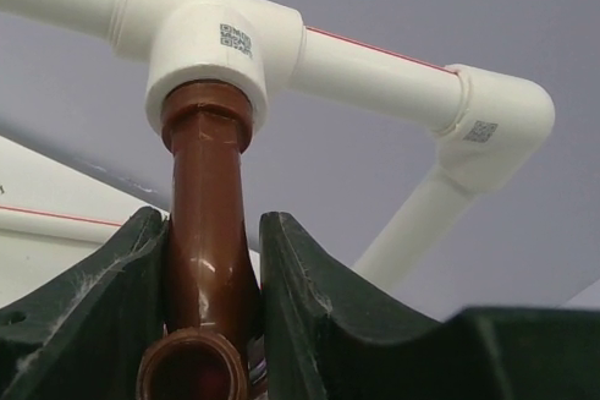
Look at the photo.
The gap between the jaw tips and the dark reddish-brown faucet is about 5.7 cm.
